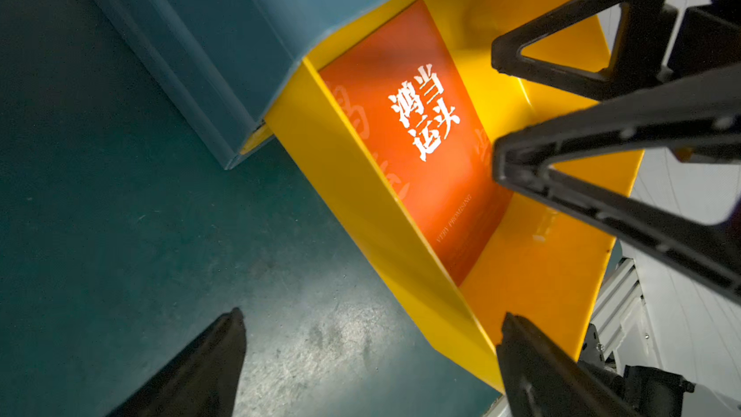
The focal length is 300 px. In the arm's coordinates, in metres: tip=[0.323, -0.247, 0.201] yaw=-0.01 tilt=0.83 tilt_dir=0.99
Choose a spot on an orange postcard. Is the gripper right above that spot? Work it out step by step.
Orange postcard: at (394, 83)
Spot straight below the gripper: (261, 270)
Offset right in the image ≈ 0.036 m
Offset up in the image ≈ 0.107 m
Image right, in the arm's axes = (cos(yaw), sin(yaw)) = (cos(-0.01), sin(-0.01)) = (1.000, -0.010)
Image up, in the arm's axes = (-sin(yaw), cos(yaw)) = (0.010, 1.000)
Move = offset right * image right + offset up * image up = 0.036 * (1.000, -0.010) + 0.107 * (0.010, 1.000) = (0.037, 0.107) m
Goal = tip + move = (0.323, -0.247) + (0.037, 0.107) = (0.360, -0.140) m
Length of the move = sqrt(0.037^2 + 0.107^2) = 0.113 m
Lined up (within 0.02 m)? 0.113 >= 0.02, so no
